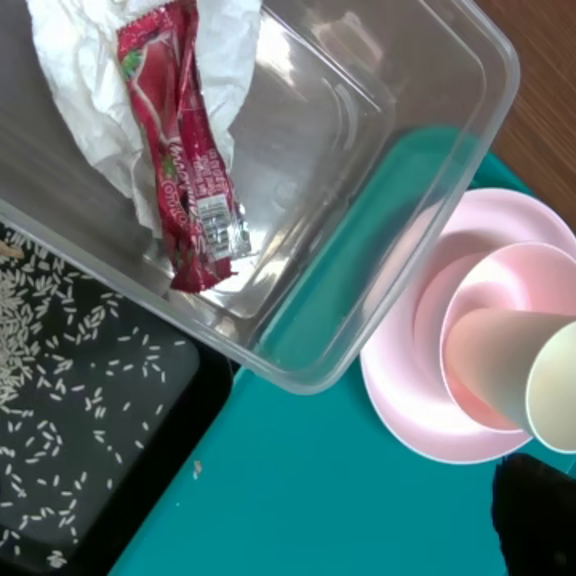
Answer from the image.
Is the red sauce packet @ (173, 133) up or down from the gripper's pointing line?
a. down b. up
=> b. up
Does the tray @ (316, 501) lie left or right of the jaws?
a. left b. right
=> b. right
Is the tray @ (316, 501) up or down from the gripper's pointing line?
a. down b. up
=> a. down
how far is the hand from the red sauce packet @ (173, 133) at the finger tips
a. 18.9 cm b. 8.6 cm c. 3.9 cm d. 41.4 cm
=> a. 18.9 cm
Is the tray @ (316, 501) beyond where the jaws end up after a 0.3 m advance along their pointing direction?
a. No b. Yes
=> a. No
